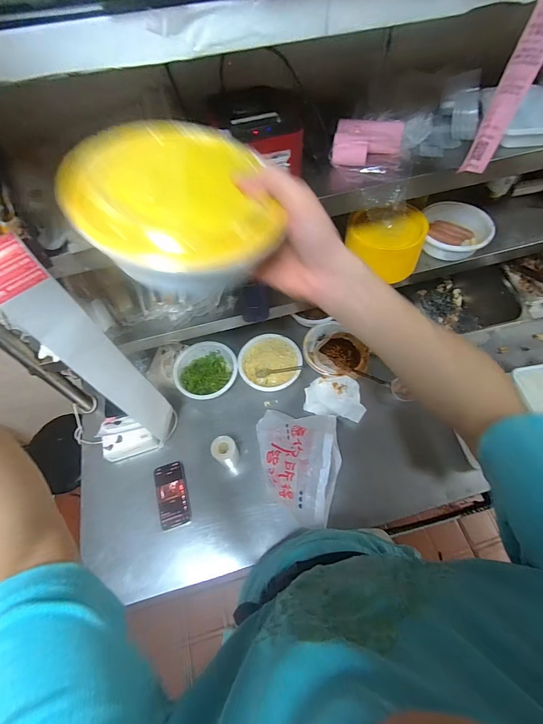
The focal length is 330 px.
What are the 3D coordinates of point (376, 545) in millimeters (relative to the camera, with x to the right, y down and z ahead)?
(169, 298, 537)

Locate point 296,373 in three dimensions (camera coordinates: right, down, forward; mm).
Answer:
(66, 30, 885)

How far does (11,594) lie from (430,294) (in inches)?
44.95

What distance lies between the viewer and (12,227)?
493 mm

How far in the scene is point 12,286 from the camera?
0.463 meters

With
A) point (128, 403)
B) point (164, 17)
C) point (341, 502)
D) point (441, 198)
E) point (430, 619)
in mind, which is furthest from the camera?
point (441, 198)

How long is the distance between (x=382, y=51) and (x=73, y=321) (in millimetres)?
772

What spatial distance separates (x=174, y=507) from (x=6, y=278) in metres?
0.572

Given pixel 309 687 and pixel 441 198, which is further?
pixel 441 198

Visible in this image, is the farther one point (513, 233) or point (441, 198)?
point (441, 198)

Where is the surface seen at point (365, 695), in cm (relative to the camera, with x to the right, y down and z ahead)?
(6.0, 21.3, 21.1)

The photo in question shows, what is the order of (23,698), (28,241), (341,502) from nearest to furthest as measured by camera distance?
(23,698)
(28,241)
(341,502)

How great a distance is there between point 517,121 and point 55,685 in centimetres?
96.9

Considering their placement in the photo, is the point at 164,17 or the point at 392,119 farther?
the point at 392,119

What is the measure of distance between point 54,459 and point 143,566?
0.763 metres

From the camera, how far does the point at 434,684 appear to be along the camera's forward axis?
0.674 ft

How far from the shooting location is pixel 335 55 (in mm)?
666

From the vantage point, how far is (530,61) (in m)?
0.466

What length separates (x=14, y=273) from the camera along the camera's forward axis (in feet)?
1.504

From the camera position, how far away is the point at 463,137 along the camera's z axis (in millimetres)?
623

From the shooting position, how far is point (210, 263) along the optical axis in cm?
30.1

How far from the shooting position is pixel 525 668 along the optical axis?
0.193m

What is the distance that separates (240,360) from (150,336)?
0.249m
